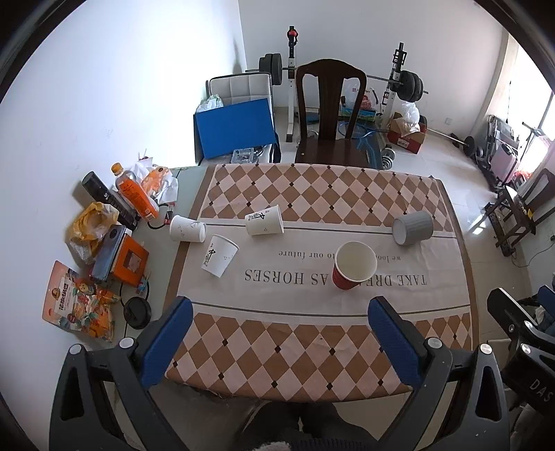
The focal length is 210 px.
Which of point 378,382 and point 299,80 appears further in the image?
point 299,80

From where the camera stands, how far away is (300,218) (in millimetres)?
587

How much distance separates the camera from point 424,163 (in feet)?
5.680

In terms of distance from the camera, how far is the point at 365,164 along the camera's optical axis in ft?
3.801

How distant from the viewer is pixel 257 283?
19.73 inches

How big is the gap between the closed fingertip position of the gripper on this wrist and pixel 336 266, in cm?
29.3

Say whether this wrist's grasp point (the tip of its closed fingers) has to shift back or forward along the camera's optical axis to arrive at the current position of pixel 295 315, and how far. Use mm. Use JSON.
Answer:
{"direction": "forward", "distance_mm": 328}

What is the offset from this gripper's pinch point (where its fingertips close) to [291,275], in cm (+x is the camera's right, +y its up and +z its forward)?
(3.0, -6.3, 37.6)

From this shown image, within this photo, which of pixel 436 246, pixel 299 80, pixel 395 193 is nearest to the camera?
pixel 436 246

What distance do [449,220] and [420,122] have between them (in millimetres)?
1849

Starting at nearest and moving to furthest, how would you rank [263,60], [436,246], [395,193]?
[436,246] < [395,193] < [263,60]

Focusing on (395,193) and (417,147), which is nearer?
(395,193)

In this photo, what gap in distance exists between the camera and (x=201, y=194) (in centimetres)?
65.3

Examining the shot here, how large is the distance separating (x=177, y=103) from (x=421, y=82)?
78.62 inches

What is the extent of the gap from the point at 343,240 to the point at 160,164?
2.630 feet

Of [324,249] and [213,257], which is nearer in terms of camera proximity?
[213,257]

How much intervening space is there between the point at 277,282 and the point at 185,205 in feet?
1.267

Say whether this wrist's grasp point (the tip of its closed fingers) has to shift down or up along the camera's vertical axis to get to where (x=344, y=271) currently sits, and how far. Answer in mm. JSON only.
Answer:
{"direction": "down", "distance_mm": 46}

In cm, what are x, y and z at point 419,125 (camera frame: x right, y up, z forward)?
(147.5, 114.8, 164.8)

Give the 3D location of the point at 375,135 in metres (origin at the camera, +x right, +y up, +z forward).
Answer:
(0.888, 0.924, 1.669)

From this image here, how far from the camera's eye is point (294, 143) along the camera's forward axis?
186.8 centimetres

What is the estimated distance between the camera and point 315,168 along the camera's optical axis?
0.682 meters

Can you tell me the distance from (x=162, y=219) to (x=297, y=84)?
1.021m

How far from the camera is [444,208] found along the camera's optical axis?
583mm

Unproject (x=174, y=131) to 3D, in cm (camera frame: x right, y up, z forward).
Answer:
(-50.4, 50.2, 85.7)

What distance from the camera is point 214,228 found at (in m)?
0.586

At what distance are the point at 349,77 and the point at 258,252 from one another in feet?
3.712
